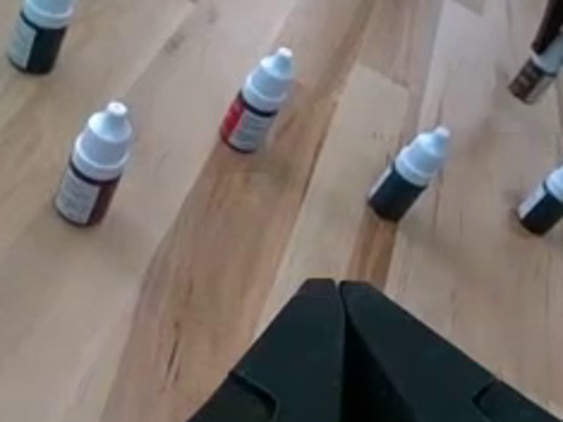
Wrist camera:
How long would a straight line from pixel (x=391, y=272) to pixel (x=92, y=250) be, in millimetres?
I get 124 mm.

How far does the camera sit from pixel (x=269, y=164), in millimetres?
The camera is 335 mm from pixel (x=269, y=164).

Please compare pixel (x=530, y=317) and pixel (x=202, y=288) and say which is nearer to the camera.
The nearer one is pixel (x=202, y=288).

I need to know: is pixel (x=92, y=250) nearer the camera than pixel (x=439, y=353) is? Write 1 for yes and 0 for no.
0

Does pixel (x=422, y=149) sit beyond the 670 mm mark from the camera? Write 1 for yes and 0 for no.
0

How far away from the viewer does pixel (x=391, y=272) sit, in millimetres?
Close to 322 mm.

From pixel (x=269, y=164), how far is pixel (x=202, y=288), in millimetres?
roughly 81 mm

